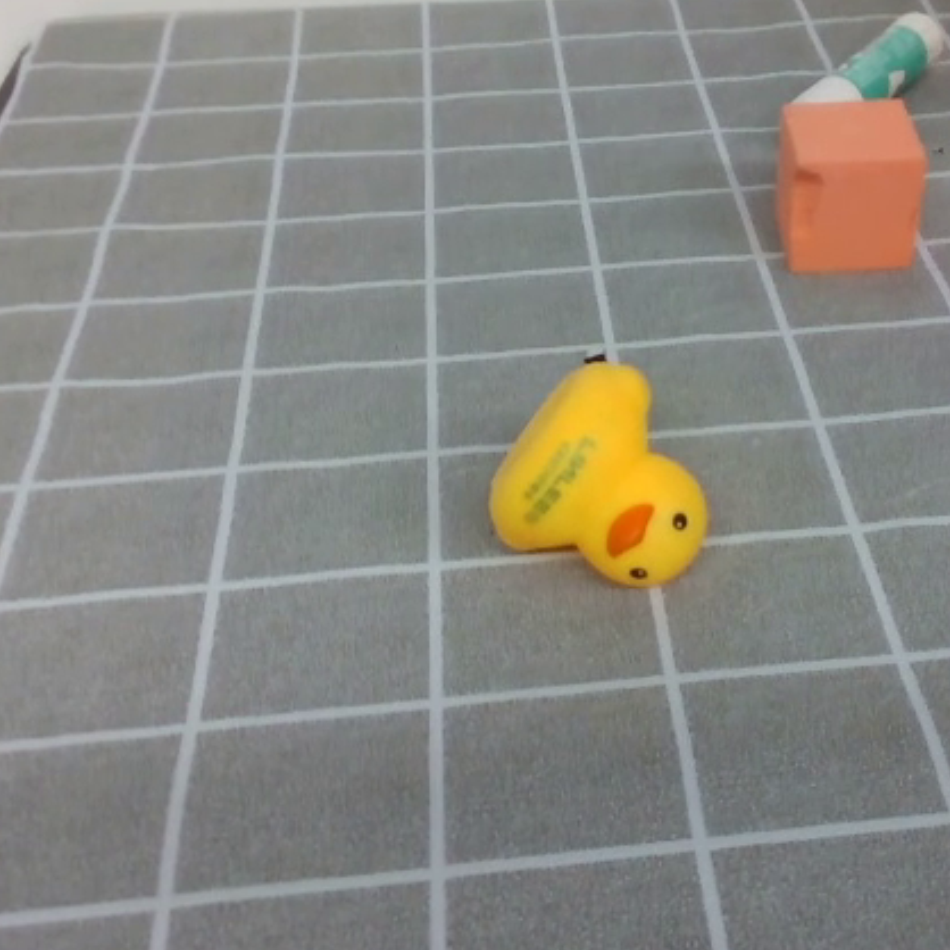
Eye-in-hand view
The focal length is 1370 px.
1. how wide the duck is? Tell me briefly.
roughly 0.043 m
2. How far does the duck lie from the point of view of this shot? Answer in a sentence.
The depth is 0.288 m.
